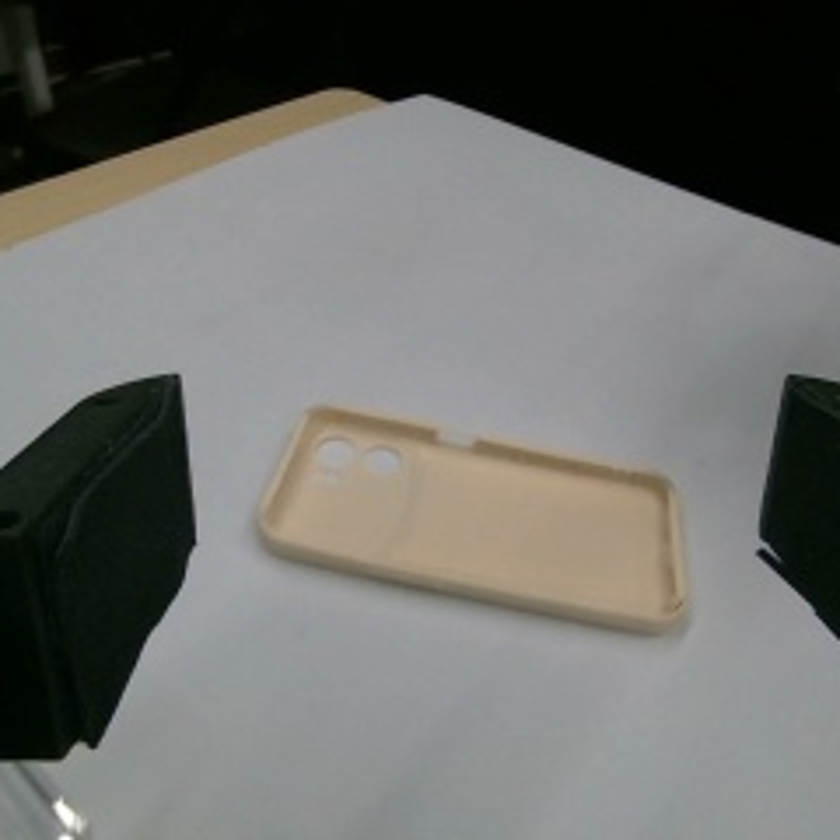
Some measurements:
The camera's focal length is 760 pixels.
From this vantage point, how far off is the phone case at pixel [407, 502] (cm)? I'd say 32.2cm.
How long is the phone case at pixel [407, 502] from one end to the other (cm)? I'd put the phone case at pixel [407, 502] at 17.1cm.
